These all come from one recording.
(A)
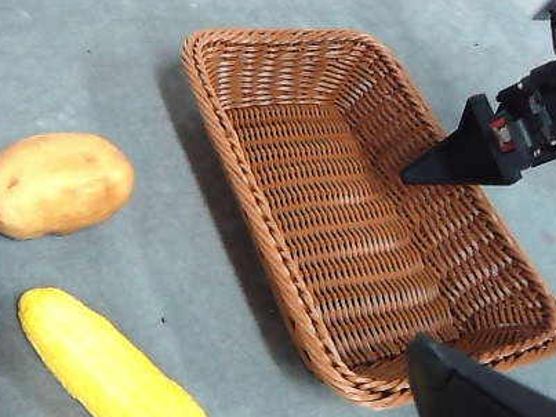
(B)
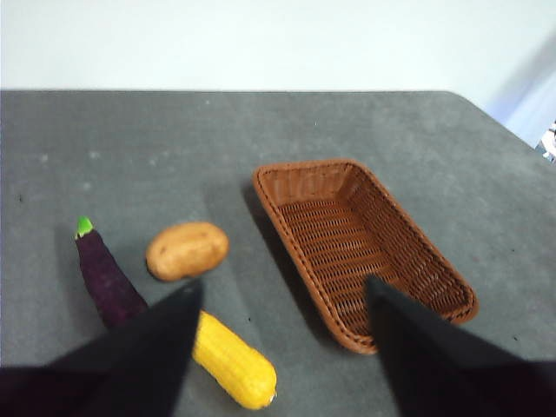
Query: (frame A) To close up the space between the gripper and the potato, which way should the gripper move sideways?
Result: Left.
